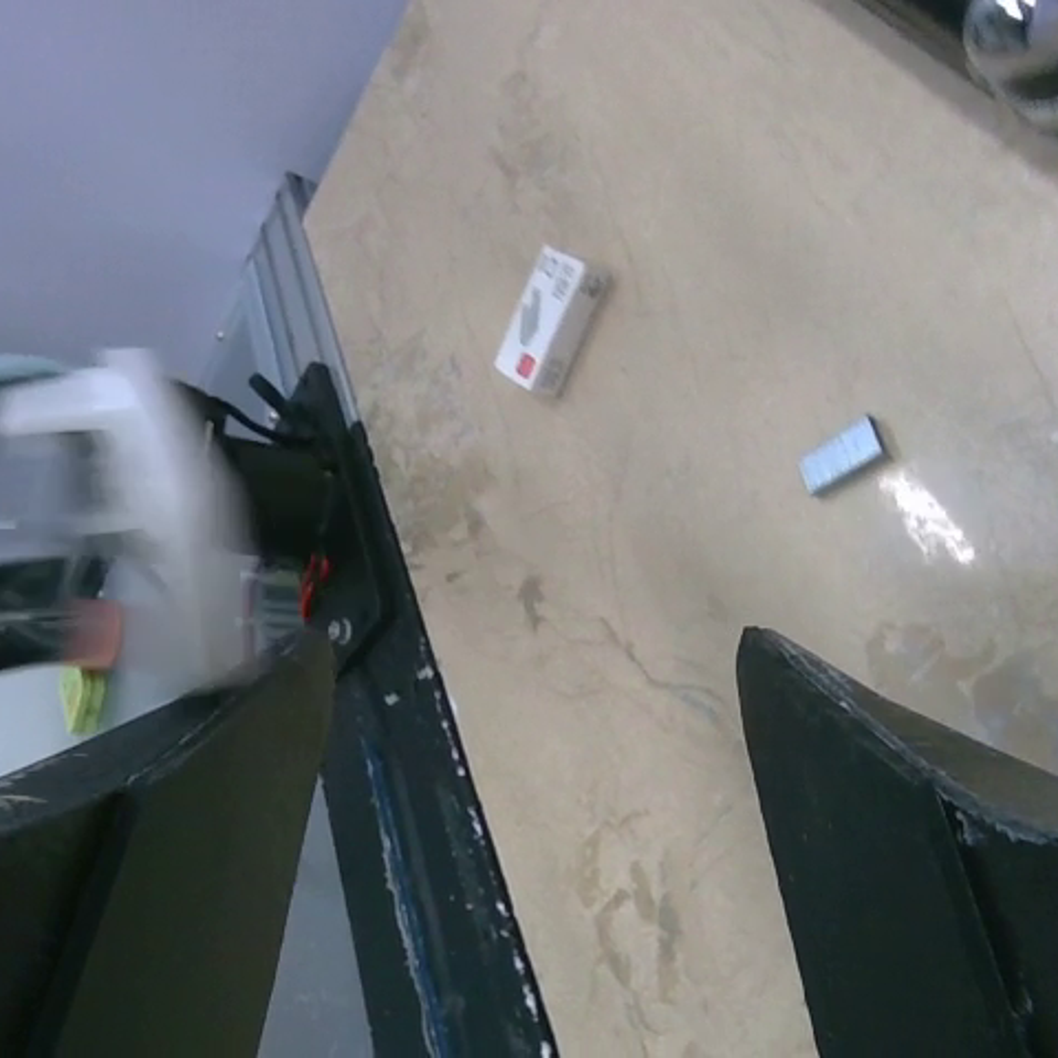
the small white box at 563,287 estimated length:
5.3 centimeters.
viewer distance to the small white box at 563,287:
33.8 centimeters.
